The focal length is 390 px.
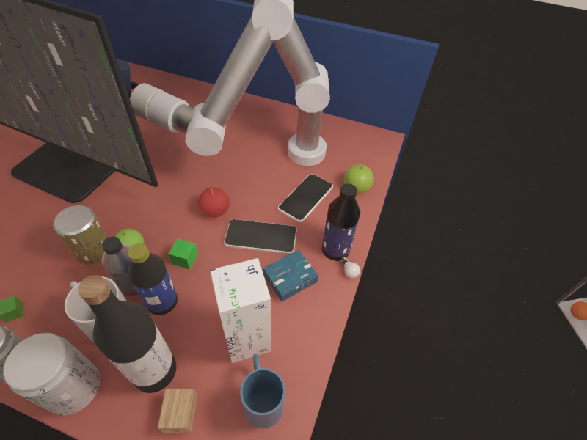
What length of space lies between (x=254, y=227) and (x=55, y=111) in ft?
1.550

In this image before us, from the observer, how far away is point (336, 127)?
1.121m

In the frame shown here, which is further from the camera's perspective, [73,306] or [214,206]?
[214,206]

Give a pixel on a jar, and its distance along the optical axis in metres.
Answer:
[51,374], 0.543 metres

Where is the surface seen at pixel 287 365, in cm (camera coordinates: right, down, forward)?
(-1.1, 26.0, 70.1)

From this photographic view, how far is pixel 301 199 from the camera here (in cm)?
93.5

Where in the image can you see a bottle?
(341, 224)

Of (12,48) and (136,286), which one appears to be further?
(12,48)

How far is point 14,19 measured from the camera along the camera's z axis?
65.2 centimetres

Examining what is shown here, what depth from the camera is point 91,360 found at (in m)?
0.693

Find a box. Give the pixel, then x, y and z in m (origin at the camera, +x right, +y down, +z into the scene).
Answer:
(243,308), at (-0.069, 0.124, 0.550)

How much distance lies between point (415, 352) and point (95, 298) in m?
1.494

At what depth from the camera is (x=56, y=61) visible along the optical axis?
0.685 m

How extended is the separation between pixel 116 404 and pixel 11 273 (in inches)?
14.53

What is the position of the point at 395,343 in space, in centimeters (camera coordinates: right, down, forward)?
(43.4, 52.8, 167.6)

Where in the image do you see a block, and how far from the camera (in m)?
(183,254), 0.790 m

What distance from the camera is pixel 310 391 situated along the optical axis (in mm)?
675

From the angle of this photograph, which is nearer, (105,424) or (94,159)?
(105,424)

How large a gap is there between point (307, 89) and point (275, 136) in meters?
0.257

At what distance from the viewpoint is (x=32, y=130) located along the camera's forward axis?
911 millimetres

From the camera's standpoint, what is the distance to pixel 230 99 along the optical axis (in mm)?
793
